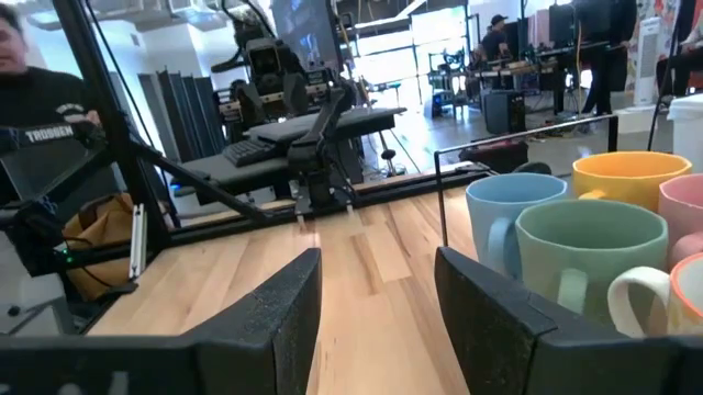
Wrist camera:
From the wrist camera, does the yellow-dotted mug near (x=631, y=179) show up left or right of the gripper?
Right
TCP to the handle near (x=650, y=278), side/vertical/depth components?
Right: 15.0 centimeters, then down: 4.9 centimeters, then forward: 6.5 centimeters
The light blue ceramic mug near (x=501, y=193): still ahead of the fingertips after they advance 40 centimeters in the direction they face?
No
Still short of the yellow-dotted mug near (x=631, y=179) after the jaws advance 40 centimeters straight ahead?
No
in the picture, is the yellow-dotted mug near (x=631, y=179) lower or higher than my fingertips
Higher
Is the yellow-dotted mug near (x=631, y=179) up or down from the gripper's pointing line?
Down
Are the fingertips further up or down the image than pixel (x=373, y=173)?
Down
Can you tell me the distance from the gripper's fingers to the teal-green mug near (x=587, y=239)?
24.7 centimeters
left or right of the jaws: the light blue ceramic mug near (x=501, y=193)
Right
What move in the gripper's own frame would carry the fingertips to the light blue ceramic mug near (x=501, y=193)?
Right: 14.8 centimeters, then down: 6.9 centimeters, then forward: 25.5 centimeters
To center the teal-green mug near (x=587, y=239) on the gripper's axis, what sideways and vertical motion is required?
Right: 17.8 centimeters, then down: 7.3 centimeters
